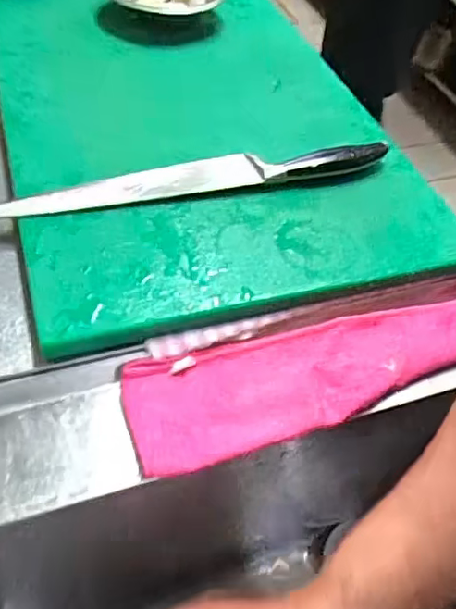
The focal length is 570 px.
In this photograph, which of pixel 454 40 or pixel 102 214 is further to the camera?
pixel 454 40

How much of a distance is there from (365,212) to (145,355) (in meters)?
0.245

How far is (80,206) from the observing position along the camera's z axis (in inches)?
18.99

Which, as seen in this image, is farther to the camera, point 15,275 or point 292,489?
point 292,489

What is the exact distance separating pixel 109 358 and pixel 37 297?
2.70 inches

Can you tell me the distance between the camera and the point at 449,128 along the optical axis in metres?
1.947

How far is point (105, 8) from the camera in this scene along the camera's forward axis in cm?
72.2

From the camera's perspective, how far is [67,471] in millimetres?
371

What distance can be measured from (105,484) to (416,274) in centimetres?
29.8

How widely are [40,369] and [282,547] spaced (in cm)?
37.2

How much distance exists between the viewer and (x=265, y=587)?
2.027 ft

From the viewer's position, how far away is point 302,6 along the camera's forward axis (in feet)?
8.242

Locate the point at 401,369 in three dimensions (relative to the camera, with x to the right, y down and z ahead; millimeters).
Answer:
(134, 50, 434)

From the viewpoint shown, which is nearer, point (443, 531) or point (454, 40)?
point (443, 531)

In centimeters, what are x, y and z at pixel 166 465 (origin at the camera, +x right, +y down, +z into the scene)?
(-4.1, 10.7, 37.5)

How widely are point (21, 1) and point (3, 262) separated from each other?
43.5cm

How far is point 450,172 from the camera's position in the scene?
1971mm

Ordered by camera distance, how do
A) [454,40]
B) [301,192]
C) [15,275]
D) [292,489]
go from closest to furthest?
[15,275] < [301,192] < [292,489] < [454,40]

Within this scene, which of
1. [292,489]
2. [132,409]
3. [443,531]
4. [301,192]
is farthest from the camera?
[292,489]

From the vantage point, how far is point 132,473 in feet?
1.223

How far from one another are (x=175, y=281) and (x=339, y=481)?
333mm

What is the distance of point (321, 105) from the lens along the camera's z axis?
0.674m

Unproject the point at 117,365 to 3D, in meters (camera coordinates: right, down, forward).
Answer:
(-0.081, 0.045, 0.417)
